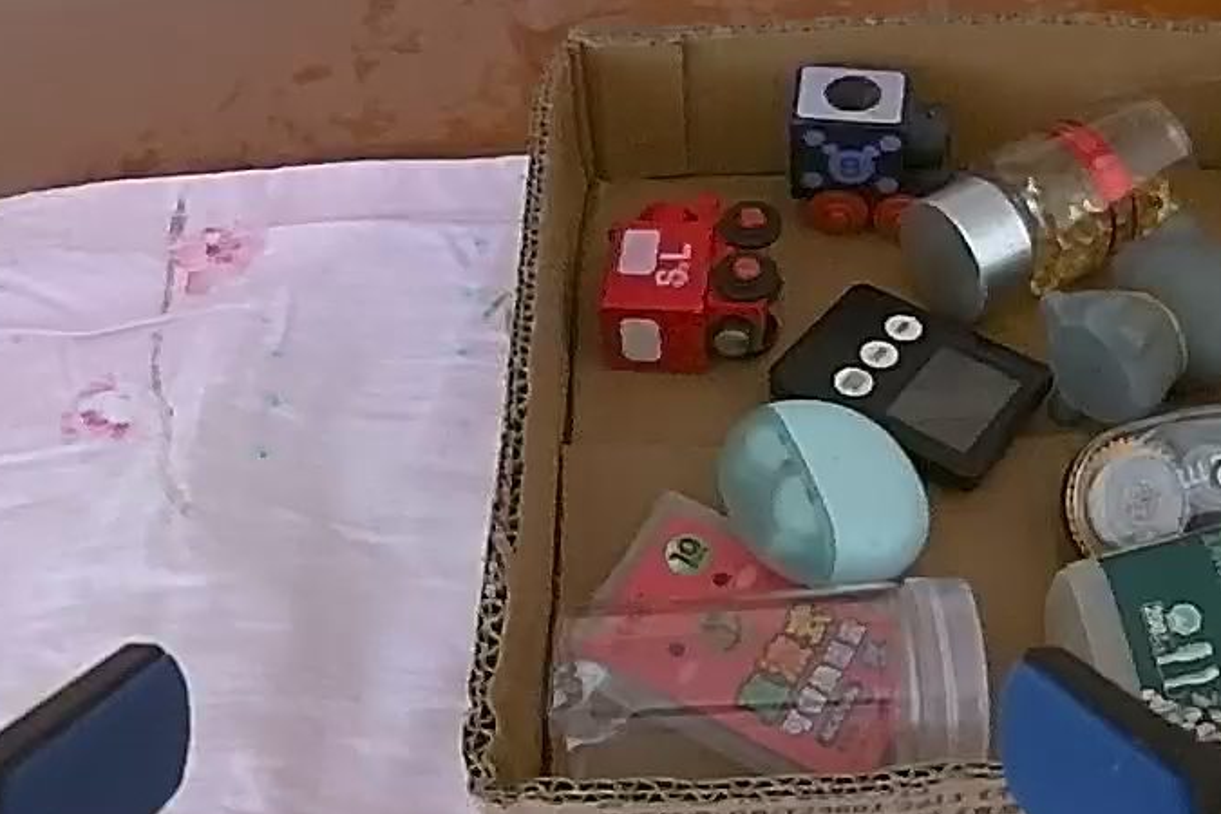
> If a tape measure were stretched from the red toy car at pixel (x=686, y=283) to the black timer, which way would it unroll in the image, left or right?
Right
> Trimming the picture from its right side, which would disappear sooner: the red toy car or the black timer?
The black timer
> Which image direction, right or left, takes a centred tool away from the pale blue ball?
Left
